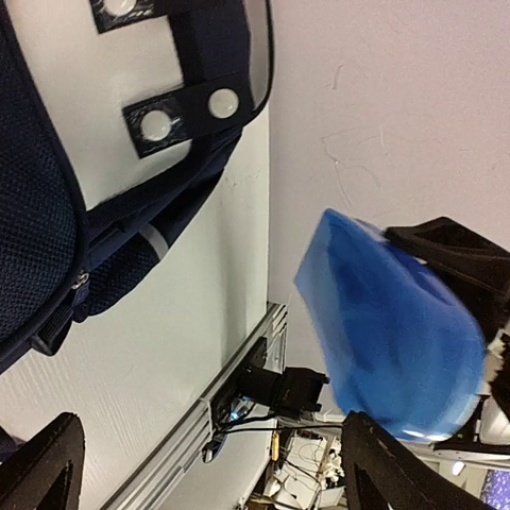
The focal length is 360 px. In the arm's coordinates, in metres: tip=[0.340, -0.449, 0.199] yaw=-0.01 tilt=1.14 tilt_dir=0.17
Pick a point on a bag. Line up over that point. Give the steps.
Bag: pixel (404, 345)
Spot straight below the gripper: (53, 365)
Error right in the image ≈ 0.048 m
Error up in the image ≈ 0.012 m
Image right, in the arm's axes = (cos(yaw), sin(yaw)) = (cos(-0.01), sin(-0.01)) = (1.000, -0.010)
Image up, in the arm's axes = (-sin(yaw), cos(yaw)) = (0.010, 1.000)
Move = error right · image right + error up · image up = 0.048 · (1.000, -0.010) + 0.012 · (0.010, 1.000) = (0.048, 0.012) m
New position = tip + move = (0.340, -0.449) + (0.048, 0.012) = (0.388, -0.437) m
Length of the move = √(0.048² + 0.012²) = 0.049 m
Lined up before the move (within 0.02 m)? 0.049 ≥ 0.02, so no
